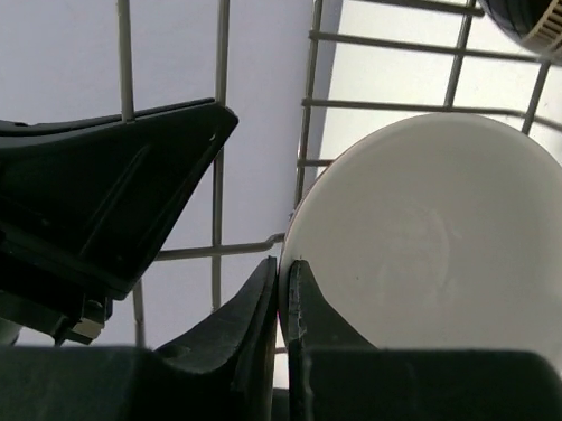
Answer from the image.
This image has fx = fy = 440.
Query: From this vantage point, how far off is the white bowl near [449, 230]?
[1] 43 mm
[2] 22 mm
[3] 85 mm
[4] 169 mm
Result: [4]
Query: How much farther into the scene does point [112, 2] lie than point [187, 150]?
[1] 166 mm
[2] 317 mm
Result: [2]
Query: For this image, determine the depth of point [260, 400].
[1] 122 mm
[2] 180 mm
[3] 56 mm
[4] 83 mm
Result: [4]
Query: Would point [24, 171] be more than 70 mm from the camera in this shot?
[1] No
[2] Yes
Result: [2]
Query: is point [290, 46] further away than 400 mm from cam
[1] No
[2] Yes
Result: [2]
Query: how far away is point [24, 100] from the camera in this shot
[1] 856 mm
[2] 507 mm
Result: [2]
